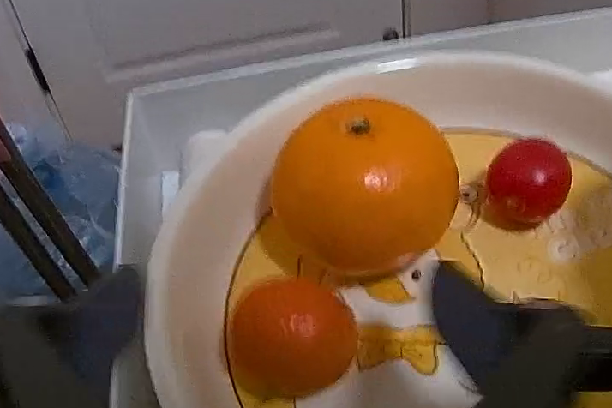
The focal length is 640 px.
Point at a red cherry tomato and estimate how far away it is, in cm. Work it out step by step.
Pixel: (528, 184)
Edges: (528, 138), (528, 229)
Apparent span = 229 - 138 = 91 px
Real span: about 3.2 cm
Distance from the camera = focal length * real span / apparent span = 640 * 3.2 / 91 = 22.5 cm
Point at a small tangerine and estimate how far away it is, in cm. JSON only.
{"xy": [292, 336], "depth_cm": 16.5}
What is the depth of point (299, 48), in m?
1.31
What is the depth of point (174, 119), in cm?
25.2
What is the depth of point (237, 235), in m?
0.22
